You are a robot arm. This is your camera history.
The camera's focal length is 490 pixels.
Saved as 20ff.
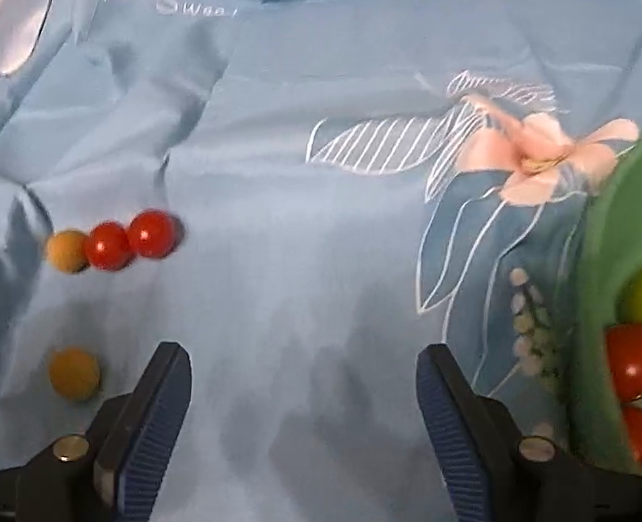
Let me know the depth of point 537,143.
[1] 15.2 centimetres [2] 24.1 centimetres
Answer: [2] 24.1 centimetres
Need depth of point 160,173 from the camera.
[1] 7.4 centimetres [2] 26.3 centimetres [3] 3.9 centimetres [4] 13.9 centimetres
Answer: [2] 26.3 centimetres
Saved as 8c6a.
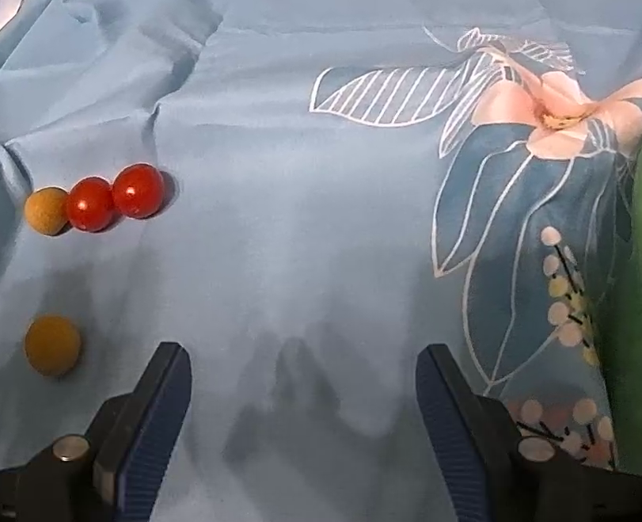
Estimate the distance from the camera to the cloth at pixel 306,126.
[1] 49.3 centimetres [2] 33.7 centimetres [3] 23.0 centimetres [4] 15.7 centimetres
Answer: [3] 23.0 centimetres
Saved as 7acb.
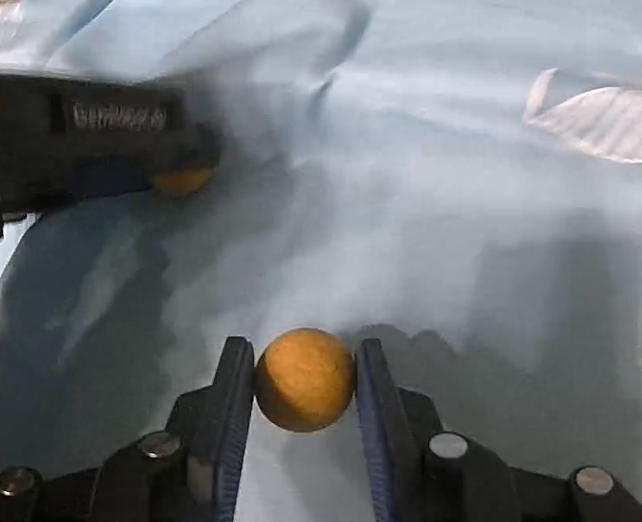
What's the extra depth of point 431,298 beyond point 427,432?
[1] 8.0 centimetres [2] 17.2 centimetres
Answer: [1] 8.0 centimetres
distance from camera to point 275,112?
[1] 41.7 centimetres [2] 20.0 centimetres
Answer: [2] 20.0 centimetres
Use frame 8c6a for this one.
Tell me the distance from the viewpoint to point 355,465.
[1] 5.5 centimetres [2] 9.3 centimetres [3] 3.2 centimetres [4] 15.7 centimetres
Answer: [4] 15.7 centimetres
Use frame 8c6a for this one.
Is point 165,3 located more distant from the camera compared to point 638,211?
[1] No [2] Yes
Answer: [2] Yes
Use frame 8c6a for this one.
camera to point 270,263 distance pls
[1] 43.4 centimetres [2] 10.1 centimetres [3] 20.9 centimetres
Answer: [3] 20.9 centimetres
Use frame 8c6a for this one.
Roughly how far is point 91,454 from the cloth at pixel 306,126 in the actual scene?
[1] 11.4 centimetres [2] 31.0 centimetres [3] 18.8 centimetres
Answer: [3] 18.8 centimetres
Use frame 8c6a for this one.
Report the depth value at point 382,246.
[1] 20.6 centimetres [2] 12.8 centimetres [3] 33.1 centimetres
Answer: [1] 20.6 centimetres
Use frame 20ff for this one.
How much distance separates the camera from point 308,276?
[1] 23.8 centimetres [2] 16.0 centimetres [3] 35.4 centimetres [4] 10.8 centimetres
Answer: [1] 23.8 centimetres
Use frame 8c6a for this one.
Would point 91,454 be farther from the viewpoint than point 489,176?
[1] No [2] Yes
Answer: [1] No
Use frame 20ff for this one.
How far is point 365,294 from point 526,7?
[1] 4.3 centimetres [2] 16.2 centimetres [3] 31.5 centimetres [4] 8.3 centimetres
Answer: [3] 31.5 centimetres
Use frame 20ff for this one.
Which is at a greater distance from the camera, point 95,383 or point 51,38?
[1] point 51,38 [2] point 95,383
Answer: [1] point 51,38
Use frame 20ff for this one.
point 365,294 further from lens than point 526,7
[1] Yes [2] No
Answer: [2] No
